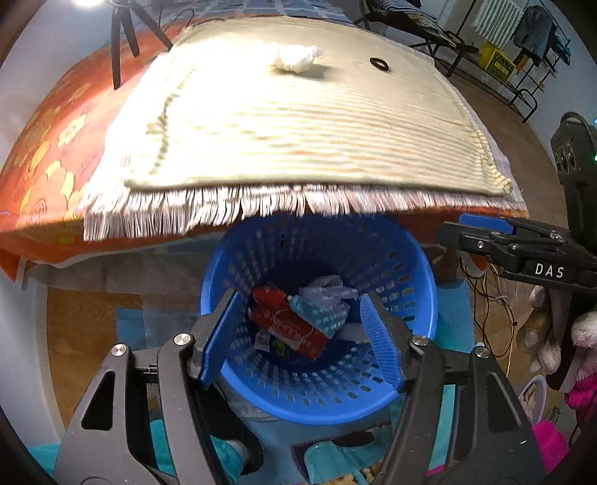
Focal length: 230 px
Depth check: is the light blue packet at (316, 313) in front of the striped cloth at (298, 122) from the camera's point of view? No.
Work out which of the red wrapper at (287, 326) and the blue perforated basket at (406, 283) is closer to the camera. The blue perforated basket.
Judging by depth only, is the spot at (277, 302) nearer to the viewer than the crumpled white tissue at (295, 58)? No.
